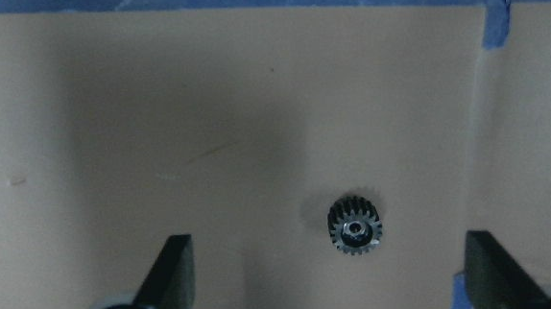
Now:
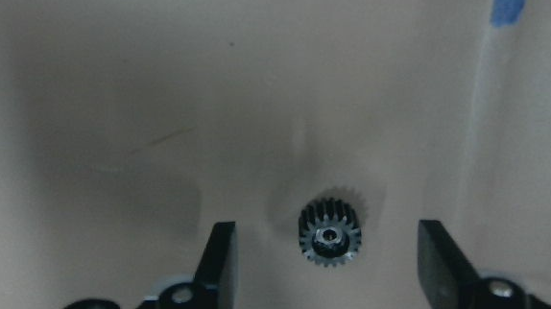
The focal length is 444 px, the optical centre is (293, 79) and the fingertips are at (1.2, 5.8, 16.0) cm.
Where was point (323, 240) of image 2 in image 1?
[350, 233]
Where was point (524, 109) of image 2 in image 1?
[513, 117]
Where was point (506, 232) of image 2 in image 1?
[503, 222]
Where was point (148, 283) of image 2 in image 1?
[199, 276]
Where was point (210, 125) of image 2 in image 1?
[253, 137]
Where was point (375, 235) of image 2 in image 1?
[393, 226]
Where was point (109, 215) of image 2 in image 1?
[167, 216]
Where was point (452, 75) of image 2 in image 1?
[453, 90]
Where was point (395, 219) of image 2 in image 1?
[409, 211]
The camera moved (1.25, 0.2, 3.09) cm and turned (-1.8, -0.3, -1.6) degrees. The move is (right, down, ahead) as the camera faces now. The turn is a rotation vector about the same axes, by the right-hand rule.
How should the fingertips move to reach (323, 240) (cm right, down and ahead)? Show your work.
In image 1: (350, 233)
Lens distortion: small
Without the rotation = (350, 233) rotated by (1.8, 0.3, 1.6) degrees = (348, 219)
Shift in x = 348 - 323 = 25 px
Pixels from centre = 348 - 293 = 55 px
Depth = (focal length * move right - pixels from centre * move ahead) / shift = (444 * 1.25 - 55 * 3.09) / 25 = (555 - 169.95) / 25 = 385.05 / 25 = 15.4 cm
Right of the camera = (x - centre x) * depth / focal length = (323 - 293) * 15.4 / 444 = 1.0 cm
Down from the camera = (y - centre y) * depth / focal length = (240 - 79) * 15.4 / 444 = 5.6 cm
Offset = (right, down, depth) - fingertips = (1.0, 5.6, 15.4) - (1.2, 5.8, 16.0) = (-0.2, -0.2, -0.6) cm
If I closed now, would that point be between the fingertips? yes
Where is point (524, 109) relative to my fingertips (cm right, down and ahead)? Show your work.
In image 1: (513, 117)
Lens distortion: small, but the point shifts too little to triangulate reliably
Depth by eye ~ 15.0 cm
Right of the camera = (x - centre x) * depth / focal length = (524 - 293) * 15.0 / 444 = 7.8 cm
Down from the camera = (y - centre y) * depth / focal length = (109 - 79) * 15.0 / 444 = 1.0 cm
Offset = (right, down, depth) - fingertips = (7.8, 1.0, 15.0) - (1.2, 5.8, 16.0) = (6.6, -4.8, -1.0) cm
If I closed now, would that point be between the fingertips? no
